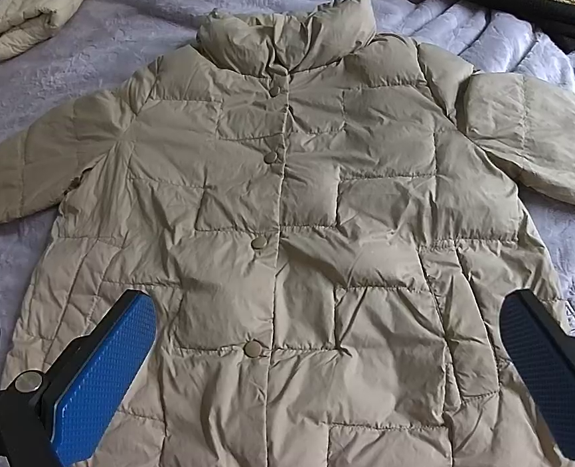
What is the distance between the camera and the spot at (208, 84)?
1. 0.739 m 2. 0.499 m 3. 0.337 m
2.
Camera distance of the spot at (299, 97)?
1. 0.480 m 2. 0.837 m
1.
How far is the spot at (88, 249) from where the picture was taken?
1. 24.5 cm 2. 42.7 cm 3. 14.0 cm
2.
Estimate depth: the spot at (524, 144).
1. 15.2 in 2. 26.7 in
1.
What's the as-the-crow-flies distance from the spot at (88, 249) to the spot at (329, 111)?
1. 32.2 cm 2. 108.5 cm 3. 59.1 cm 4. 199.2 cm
1.
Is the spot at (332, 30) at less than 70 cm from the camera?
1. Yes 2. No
1.
